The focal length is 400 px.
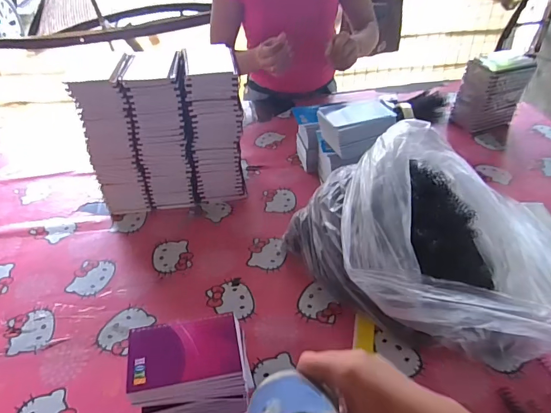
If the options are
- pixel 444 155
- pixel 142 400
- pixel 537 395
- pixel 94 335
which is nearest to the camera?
pixel 142 400

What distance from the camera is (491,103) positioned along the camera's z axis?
3.269ft

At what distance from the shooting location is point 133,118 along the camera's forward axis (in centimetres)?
69.9

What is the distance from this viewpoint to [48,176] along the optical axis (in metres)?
0.936

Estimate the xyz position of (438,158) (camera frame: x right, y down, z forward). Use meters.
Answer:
(0.279, -0.082, 0.690)

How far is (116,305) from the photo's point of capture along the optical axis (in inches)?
25.68

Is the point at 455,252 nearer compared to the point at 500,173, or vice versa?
the point at 455,252

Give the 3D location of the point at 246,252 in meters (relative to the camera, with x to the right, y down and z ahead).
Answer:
(-0.055, 0.087, 0.739)

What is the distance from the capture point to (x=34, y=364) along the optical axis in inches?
22.56

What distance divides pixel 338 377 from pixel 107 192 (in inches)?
24.57

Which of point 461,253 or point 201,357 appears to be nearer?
point 201,357

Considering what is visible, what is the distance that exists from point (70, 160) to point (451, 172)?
91.6cm

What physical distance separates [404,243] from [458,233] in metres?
0.151

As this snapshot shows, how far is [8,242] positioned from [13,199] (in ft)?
0.487

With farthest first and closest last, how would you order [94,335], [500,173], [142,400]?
[500,173]
[94,335]
[142,400]

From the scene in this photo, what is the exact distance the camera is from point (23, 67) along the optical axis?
1590 millimetres

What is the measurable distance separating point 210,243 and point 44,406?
0.360m

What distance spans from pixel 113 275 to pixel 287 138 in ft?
1.847

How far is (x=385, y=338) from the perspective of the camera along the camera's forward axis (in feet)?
1.997

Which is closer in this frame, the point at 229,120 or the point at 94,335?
the point at 94,335

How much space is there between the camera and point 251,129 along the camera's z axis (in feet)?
3.557

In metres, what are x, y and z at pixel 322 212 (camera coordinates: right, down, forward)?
(0.078, 0.010, 0.659)

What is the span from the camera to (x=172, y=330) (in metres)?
0.476
